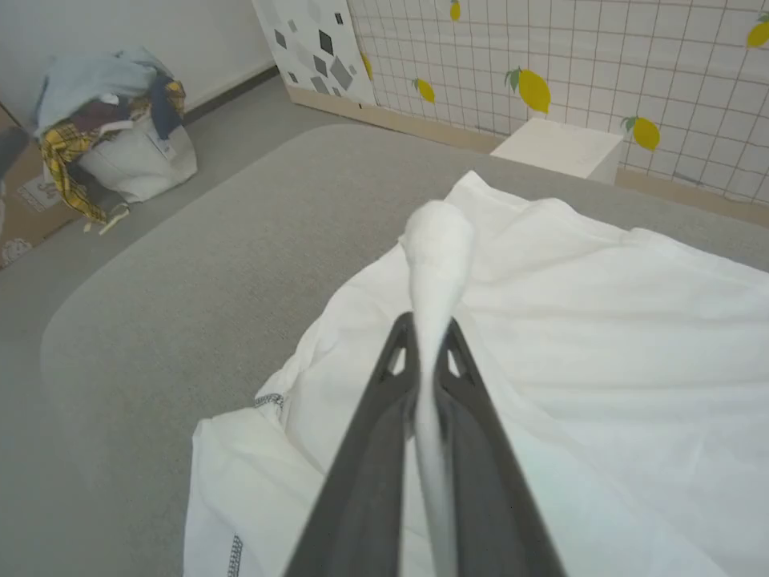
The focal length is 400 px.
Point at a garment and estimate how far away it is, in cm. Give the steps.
Position in the image: (82, 77)
Edges: (37, 102), (151, 55)
Size in the image = √((151 − 37)² + (102 − 55)²) = 123 px
True size ≈ 40.0 cm
Distance from the camera = focal length × true size ÷ size in the image = 400 × 40.0 ÷ 123 = 130.1 cm
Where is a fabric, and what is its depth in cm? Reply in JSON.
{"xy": [709, 393], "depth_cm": 23.5}
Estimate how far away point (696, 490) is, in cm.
20.5
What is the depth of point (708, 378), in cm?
24.2
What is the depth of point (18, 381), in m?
1.026
